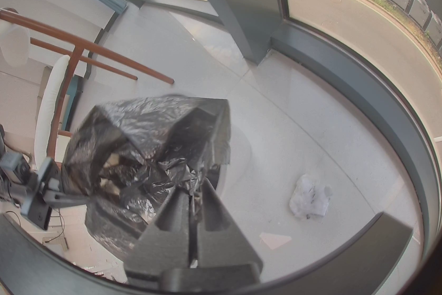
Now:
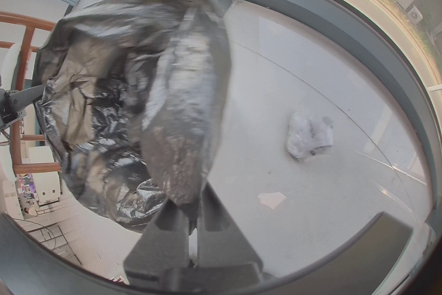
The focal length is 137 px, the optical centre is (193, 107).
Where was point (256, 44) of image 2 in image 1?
[282, 101]
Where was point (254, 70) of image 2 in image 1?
[275, 126]
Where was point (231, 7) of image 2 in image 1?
[265, 57]
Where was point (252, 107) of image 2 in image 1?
[266, 161]
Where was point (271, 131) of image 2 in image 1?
[279, 185]
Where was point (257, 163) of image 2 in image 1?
[260, 210]
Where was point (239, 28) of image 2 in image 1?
[269, 82]
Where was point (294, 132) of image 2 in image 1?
[298, 193]
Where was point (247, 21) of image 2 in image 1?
[278, 76]
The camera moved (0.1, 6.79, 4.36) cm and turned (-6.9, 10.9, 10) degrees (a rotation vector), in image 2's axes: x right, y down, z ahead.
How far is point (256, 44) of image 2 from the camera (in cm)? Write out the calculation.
In image 1: (282, 101)
Lens distortion: too large to triangulate
Depth ≈ 31.5 cm
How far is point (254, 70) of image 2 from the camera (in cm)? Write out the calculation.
In image 1: (275, 126)
Lens distortion: too large to triangulate
Depth ≈ 31.6 cm
